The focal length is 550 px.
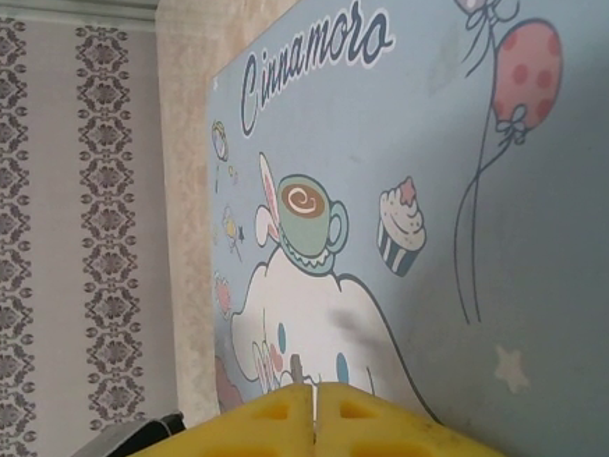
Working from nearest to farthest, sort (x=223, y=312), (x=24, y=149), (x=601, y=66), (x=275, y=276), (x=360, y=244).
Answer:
(x=601, y=66) → (x=360, y=244) → (x=275, y=276) → (x=223, y=312) → (x=24, y=149)

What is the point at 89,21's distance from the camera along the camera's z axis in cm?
76.7

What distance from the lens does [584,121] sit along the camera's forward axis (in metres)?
0.06

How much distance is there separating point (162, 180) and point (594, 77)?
76.9 cm

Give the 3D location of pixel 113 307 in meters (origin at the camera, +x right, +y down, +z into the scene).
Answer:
(-0.258, 0.106, 0.748)

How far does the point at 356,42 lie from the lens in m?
0.10

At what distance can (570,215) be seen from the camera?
0.06 meters

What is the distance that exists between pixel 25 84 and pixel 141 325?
36.1 centimetres

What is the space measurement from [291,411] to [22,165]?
0.75 meters

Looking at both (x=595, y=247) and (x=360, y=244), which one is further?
(x=360, y=244)

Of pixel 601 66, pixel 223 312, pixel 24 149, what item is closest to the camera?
pixel 601 66

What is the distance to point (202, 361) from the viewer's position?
574mm

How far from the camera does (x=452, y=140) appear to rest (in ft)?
0.26

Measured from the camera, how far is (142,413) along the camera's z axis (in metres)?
0.75

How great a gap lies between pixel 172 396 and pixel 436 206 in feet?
2.47

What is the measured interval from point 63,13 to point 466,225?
815 millimetres

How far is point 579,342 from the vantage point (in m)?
0.06

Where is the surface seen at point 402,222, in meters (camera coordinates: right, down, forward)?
(0.016, -0.001, 0.091)

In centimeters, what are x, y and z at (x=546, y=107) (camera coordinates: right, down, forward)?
(2.9, -1.4, 6.4)

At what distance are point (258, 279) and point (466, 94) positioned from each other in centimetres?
9.3

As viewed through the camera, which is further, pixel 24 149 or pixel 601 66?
pixel 24 149

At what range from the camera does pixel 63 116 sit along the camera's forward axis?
2.449 feet

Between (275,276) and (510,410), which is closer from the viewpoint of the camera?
(510,410)
